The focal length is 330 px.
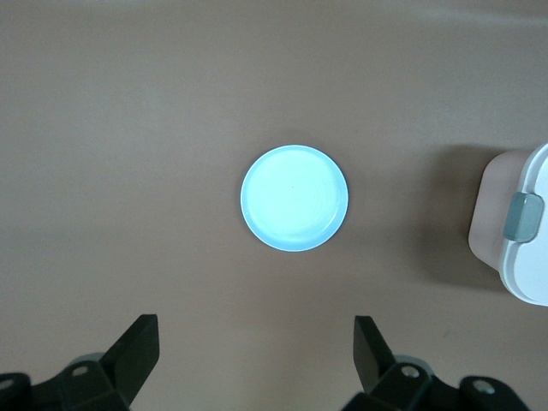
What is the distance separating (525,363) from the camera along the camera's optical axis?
638 millimetres

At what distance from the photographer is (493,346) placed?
2.079ft

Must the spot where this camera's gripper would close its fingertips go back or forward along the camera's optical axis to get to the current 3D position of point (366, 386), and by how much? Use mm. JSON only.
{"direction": "back", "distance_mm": 35}

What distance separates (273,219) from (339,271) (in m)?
0.157

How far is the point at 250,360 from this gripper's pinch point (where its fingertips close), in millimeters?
537

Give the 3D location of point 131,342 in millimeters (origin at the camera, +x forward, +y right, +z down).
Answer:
(123, -54, 50)

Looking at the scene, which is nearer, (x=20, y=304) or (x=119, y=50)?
(x=119, y=50)

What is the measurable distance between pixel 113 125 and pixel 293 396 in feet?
2.022

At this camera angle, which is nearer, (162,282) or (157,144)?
(157,144)

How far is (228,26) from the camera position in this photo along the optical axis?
21.63 inches

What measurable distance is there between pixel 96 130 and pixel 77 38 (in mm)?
153

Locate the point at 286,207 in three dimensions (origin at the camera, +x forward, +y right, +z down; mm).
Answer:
(591, 17, -3)

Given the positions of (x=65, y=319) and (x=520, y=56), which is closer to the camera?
(x=520, y=56)

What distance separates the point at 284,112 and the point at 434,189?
0.977 ft

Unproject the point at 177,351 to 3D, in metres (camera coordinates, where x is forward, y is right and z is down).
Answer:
(0.646, -0.194, 0.279)

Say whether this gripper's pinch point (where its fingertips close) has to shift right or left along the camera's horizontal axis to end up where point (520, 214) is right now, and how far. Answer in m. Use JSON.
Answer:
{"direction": "right", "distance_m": 0.333}

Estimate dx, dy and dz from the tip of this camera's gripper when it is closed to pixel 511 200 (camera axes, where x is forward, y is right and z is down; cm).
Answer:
(28.2, 32.9, -7.4)

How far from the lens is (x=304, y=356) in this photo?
0.643 meters

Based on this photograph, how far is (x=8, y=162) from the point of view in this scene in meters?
0.593

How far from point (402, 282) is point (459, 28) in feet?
1.464

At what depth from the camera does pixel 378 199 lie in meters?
0.592

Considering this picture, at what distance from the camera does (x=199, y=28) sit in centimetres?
55.1

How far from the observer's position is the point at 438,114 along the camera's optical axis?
0.567m

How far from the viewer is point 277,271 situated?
616 millimetres
